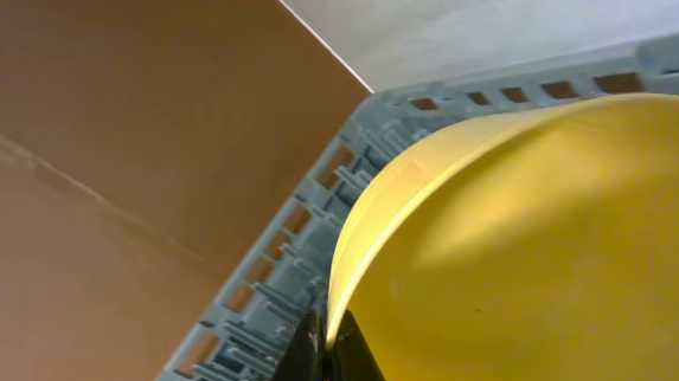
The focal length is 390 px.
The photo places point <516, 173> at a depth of 13 cm.
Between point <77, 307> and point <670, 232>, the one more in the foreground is point <670, 232>.
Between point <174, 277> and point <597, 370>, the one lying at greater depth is point <174, 277>.
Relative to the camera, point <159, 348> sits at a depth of 61 cm.
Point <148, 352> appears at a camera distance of 60 cm.
